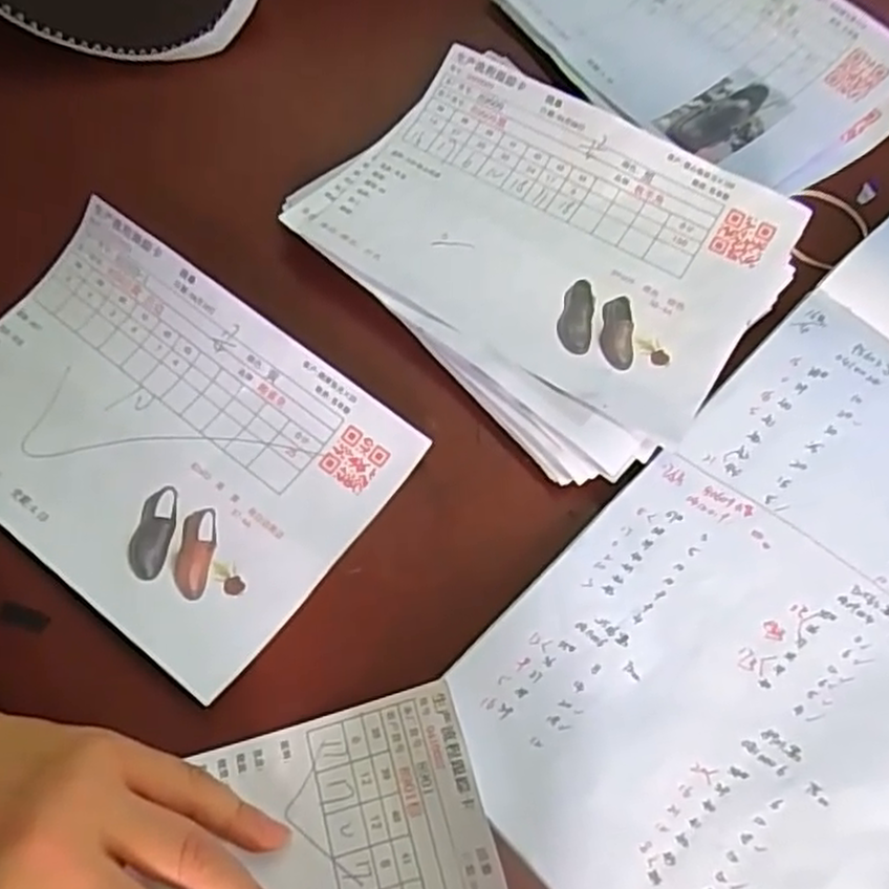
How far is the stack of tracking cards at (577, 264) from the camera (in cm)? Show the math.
Endpoints: (409, 110), (708, 396)
Actual size ≈ 20.5 cm
Size in pixels = √((708 - 409)² + (396 - 110)²) = 414 px
Focal length ≈ 770 px
Distance from the camera = focal length × actual size / size in pixels = 770 × 20.5 / 414 = 38.1 cm
